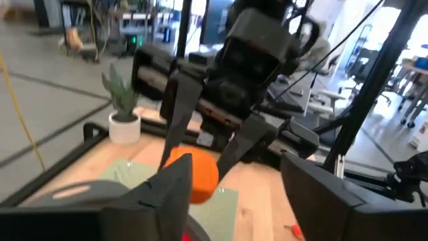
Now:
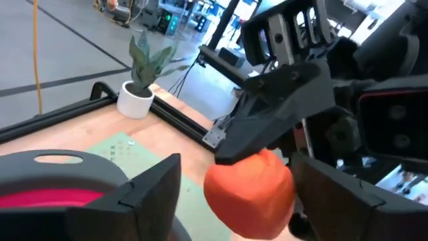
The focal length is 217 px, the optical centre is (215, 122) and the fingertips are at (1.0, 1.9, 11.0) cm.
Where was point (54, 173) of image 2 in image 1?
[71, 202]
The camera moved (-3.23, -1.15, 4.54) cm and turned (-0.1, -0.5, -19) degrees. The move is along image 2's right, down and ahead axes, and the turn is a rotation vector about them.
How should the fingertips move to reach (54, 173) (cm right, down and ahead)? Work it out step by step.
Match in image 1: (71, 202)
Lens distortion: small
Corrected for the turn = (71, 202) rotated by (0.1, 0.5, 19) degrees = (56, 151)
Shift in y = 151 - 173 = -22 px
Pixels from centre = 151 - 122 = 29 px
Depth = (focal length * move down - pixels from centre * move ahead) / shift = (217 * (-1.15) - 29 * 4.54) / (-22) = (-249.55 - 131.66) / (-22) = -381.21 / (-22) = 17.3 cm
Right of the camera ~ -13.0 cm
Down from the camera ~ 4.1 cm
From the fingertips = (right, down, depth) - fingertips = (-13.0, 4.1, 17.3) - (1.0, 1.9, 11.0) = (-14.0, 2.2, 6.3) cm
Would closing now pinch that exact spot? no
